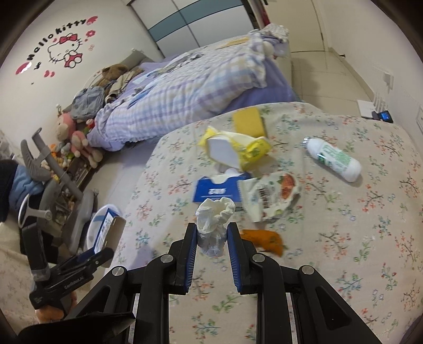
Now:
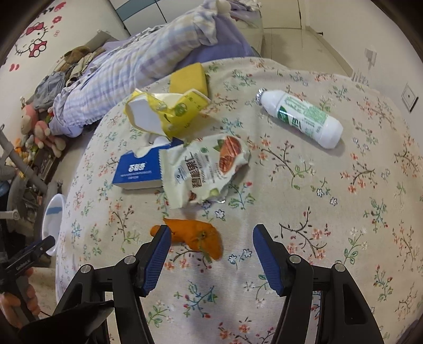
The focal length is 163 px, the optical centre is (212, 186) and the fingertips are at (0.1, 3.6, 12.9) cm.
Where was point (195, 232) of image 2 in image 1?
[267, 238]
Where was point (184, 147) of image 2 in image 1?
[257, 180]
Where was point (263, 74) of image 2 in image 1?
[305, 120]
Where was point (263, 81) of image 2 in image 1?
[305, 126]
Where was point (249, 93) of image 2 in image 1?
[296, 137]
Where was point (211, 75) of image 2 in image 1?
[265, 117]
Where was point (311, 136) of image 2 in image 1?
[340, 173]
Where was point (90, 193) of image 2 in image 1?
[160, 207]
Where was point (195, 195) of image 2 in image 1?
[265, 213]
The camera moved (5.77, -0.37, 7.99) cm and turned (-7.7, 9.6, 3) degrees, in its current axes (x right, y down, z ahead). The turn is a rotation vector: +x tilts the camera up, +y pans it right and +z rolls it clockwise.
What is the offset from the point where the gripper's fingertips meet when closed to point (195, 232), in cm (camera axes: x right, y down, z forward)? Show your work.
Match in image 1: (267, 238)
Lens distortion: too large to triangulate
Depth by eye ~ 14.0 cm
Right of the camera ~ -1.6 cm
Down from the camera ~ 4.1 cm
From the fingertips = (right, down, depth) - fingertips = (-1.6, 4.1, 14.0) - (0.1, 3.6, 12.9) = (-1.7, 0.5, 1.1) cm
If I closed now, would that point be between the fingertips? maybe
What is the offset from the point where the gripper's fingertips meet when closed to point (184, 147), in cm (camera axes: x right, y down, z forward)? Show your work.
Match in image 1: (257, 180)
Lens distortion: small
With the camera's turn undone = (257, 180) rotated by (7.7, -9.6, -3) degrees = (228, 157)
Disparity in x = 228 - 184 = 44 px
Pixels from centre = 228 - 212 = 16 px
Depth = (focal length * move right - pixels from centre * move ahead) / disparity = (163 * 5.77 - 16 * 7.99) / 44 = (940.51 - 127.84) / 44 = 812.67 / 44 = 18.5 cm
Right of the camera ~ -3.3 cm
Down from the camera ~ -4.6 cm
From the fingertips = (right, down, depth) - fingertips = (-3.3, -4.6, 18.5) - (0.1, 3.6, 12.9) = (-3.4, -8.2, 5.6) cm
If I closed now, would that point be between the fingertips? no
